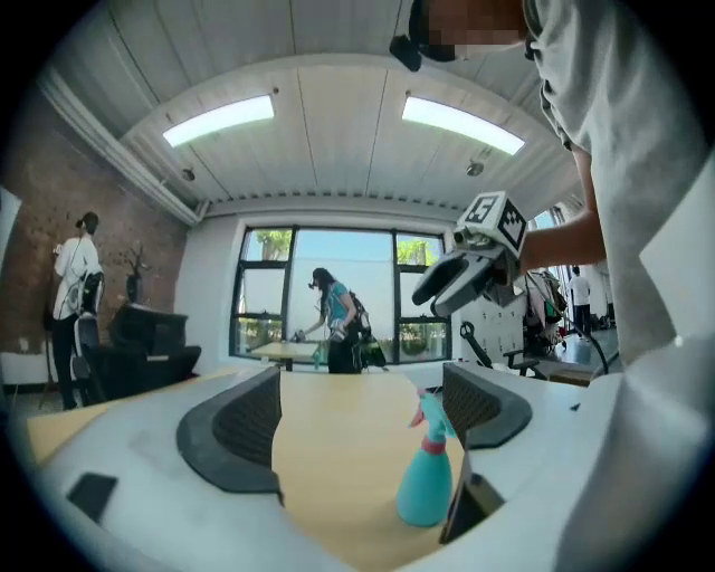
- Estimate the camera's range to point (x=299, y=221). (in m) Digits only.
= 2.600
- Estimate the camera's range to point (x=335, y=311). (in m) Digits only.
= 1.595
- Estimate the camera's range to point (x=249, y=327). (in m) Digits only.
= 2.421
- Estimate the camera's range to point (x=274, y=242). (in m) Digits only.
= 2.688
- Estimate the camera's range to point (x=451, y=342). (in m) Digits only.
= 2.514
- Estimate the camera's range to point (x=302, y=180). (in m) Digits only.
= 2.075
